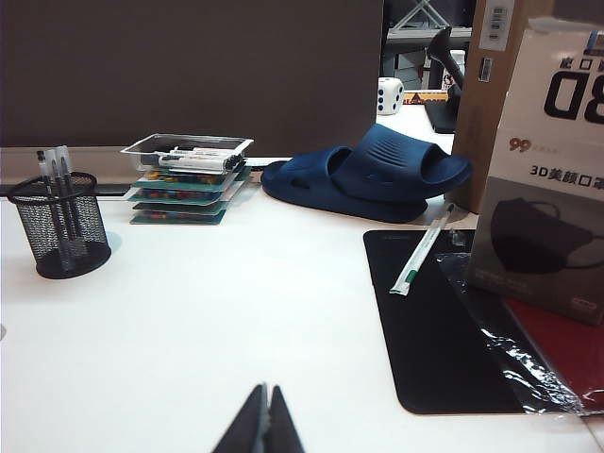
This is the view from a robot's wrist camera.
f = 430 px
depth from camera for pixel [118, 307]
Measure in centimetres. 44.9 cm from the camera.
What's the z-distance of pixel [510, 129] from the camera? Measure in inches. Estimated at 14.8 in.
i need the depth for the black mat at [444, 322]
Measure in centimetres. About 41.6 cm.
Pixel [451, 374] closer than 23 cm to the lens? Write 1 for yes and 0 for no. 0
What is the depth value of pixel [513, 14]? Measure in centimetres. Around 51.0 cm.
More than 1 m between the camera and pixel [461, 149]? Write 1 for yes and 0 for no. 0
